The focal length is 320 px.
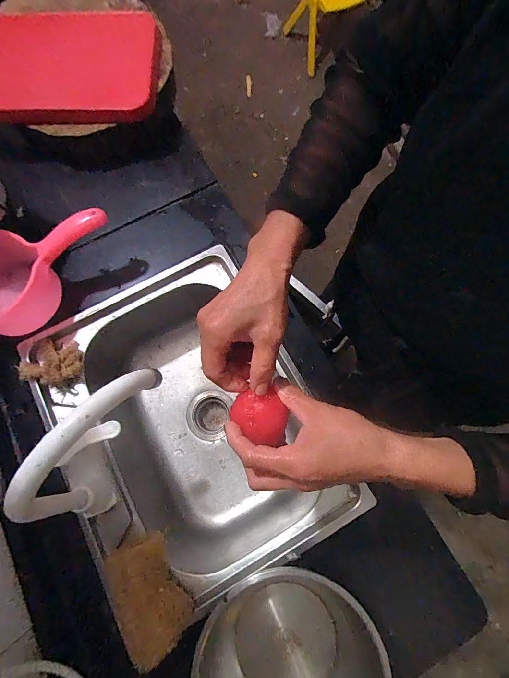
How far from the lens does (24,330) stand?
0.556 meters

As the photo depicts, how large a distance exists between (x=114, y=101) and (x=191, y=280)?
46.8cm

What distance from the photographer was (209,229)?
0.631 metres

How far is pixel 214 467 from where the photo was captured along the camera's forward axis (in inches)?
26.91

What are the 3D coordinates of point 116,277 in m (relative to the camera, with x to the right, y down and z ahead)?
(-0.261, -0.116, 0.604)

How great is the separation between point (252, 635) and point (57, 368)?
19.50 inches

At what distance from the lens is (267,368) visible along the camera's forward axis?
11.22 inches

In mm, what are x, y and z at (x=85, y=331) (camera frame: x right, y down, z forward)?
(-308, -14, 583)

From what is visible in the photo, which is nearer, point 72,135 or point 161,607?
point 161,607

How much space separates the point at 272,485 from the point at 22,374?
0.467 metres

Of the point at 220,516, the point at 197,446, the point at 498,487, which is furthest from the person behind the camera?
the point at 197,446

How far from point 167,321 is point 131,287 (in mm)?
153

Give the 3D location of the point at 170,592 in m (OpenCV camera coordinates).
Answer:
(-0.115, 0.348, 0.439)

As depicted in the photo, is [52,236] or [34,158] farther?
[34,158]

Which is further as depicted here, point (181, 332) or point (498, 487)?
point (181, 332)

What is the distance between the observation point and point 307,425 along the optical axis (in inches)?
10.98

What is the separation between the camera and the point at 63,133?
0.595 meters

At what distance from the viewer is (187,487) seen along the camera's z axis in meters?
0.660

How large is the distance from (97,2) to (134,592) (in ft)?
3.683

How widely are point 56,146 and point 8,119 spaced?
0.253 feet

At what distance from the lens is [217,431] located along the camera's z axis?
716 mm

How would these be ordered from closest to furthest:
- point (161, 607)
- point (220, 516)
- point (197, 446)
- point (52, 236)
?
point (161, 607)
point (52, 236)
point (220, 516)
point (197, 446)

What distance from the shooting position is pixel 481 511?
265 mm
